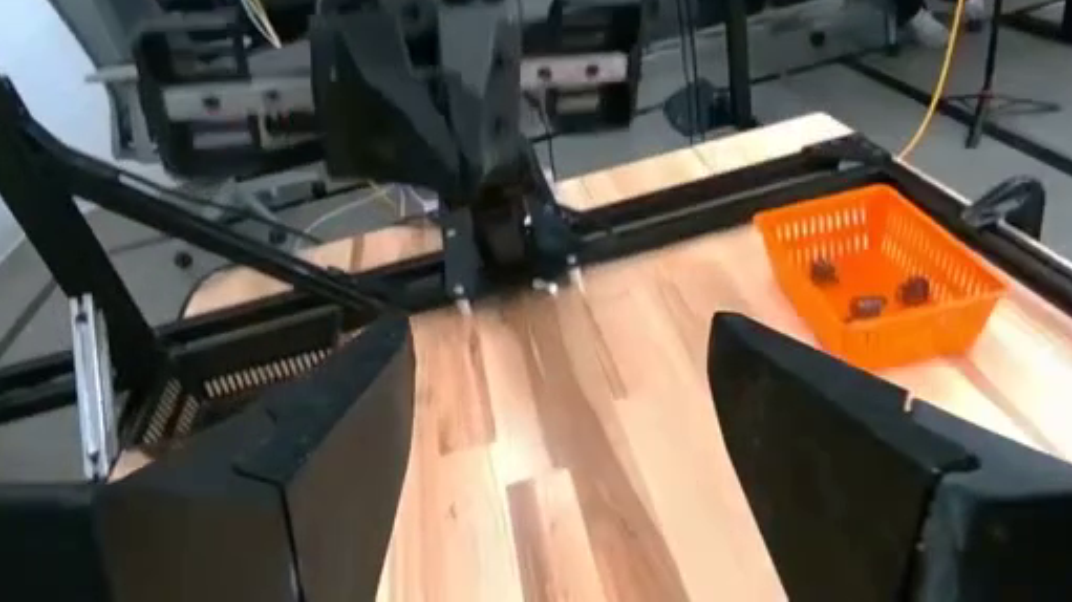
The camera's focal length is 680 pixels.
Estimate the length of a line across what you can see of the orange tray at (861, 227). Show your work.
Real size ≈ 16.3 cm
Edge pixels: (782, 207), (964, 353)
Size in pixels = √((964 - 782)² + (353 - 207)²) = 233 px
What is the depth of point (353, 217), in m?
2.777
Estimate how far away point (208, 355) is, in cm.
61.6
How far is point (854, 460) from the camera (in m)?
0.068
